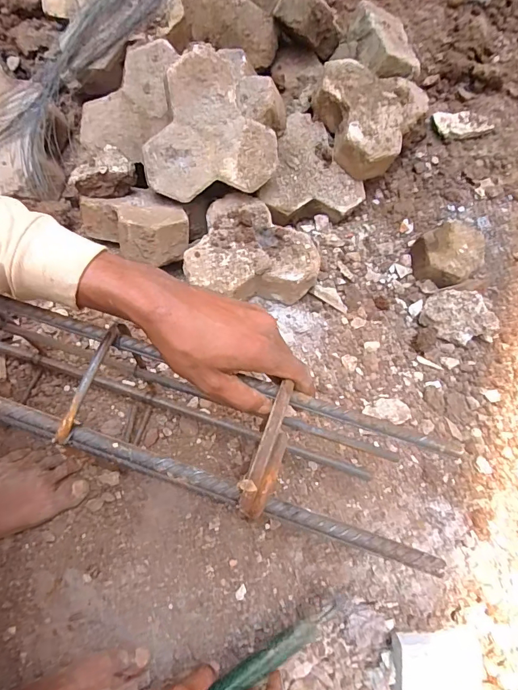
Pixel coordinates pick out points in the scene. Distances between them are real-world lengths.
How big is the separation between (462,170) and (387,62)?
240mm

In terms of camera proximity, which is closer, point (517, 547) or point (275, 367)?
point (275, 367)

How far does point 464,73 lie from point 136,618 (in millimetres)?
1111

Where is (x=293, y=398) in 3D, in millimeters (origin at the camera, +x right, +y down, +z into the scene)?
(28, 43, 334)

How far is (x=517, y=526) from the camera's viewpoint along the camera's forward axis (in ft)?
1.907

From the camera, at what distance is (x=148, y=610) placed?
48.3cm

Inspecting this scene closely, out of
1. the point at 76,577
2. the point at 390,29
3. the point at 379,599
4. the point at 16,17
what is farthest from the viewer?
the point at 16,17

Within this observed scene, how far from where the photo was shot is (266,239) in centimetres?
60.1

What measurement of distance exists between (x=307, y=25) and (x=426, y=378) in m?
0.642

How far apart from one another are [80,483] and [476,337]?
618 mm

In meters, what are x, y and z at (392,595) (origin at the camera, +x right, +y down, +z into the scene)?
(0.167, 0.315, 0.532)

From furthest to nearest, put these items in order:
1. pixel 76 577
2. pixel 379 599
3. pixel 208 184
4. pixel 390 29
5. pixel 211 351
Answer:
pixel 390 29, pixel 208 184, pixel 379 599, pixel 76 577, pixel 211 351

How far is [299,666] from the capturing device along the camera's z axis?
0.504 meters

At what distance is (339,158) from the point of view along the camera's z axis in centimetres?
68.9

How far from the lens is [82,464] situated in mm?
510

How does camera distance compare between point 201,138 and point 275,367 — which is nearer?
point 275,367

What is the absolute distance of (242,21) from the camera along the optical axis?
0.724 meters

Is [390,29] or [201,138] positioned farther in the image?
[390,29]

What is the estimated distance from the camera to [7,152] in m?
0.654

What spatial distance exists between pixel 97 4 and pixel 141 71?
0.150 metres

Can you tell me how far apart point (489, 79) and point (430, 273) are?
0.478m

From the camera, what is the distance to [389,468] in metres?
0.575

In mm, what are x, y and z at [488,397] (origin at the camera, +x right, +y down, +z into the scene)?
(348, 78, 633)
